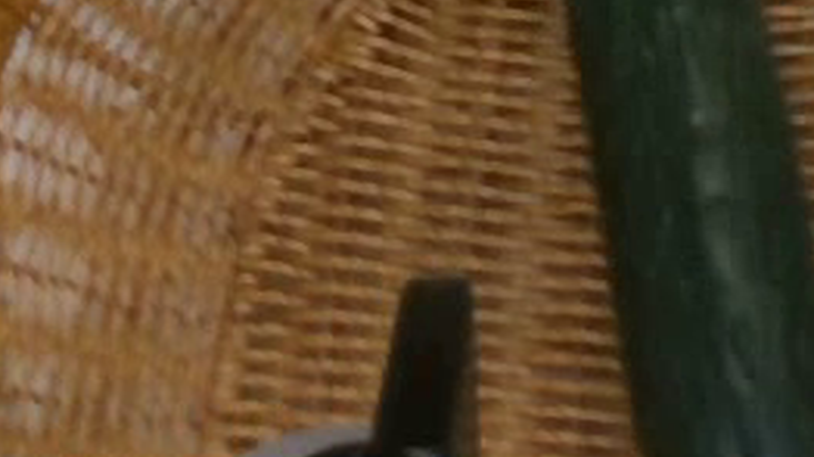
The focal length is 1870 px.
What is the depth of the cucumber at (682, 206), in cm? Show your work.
Physical size ≈ 3.7 cm
Edges: (604, 221), (803, 185)
Apparent size = √((803 − 604)² + (221 − 185)²) = 202 px
Depth = focal length × physical size ÷ apparent size = 1870 × 3.7 ÷ 202 = 34.3 cm
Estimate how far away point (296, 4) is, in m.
0.41
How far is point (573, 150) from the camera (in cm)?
39.0
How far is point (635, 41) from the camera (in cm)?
35.4
